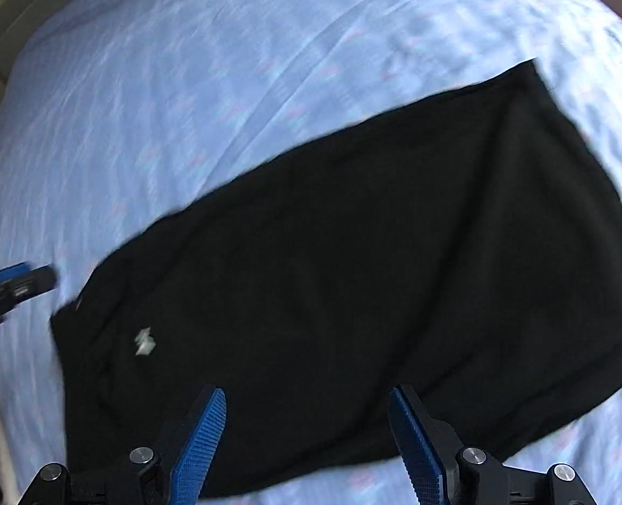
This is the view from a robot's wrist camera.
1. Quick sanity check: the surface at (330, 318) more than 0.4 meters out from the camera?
nope
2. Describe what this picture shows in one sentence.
A black piece of fabric with a small pale mark lies spread on a light blue patterned sheet, with a gripper's blue-padded fingers at the bottom edge.
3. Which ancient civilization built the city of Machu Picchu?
The Inca
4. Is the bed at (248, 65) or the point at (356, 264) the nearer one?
the point at (356, 264)
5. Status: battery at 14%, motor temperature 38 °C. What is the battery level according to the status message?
14%
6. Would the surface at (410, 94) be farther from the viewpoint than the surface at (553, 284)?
yep
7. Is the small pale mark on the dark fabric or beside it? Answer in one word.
On
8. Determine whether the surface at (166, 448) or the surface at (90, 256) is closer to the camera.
the surface at (166, 448)
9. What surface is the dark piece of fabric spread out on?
A light blue patterned sheet
